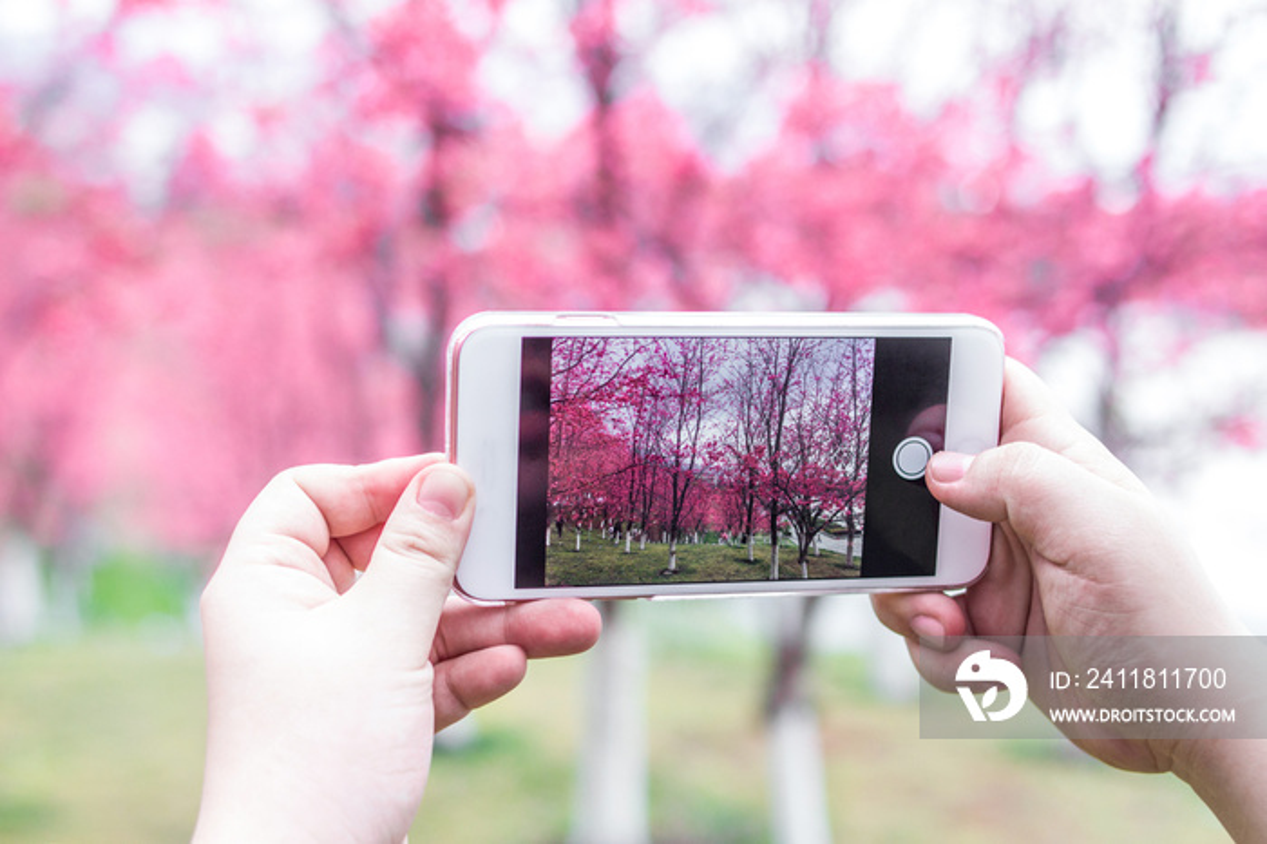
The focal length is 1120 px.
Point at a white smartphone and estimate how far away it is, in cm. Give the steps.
Position in the image: (719, 450)
Opposite edges: (453, 460), (996, 444)
Size in the image = √((996 - 453)² + (460 - 444)²) = 543 px
Actual size ≈ 15.4 cm
Depth = focal length · actual size / size in the image = 1120 · 15.4 / 543 = 31.8 cm
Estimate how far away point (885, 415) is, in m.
0.32
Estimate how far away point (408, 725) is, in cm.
27.2
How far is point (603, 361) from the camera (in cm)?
30.7
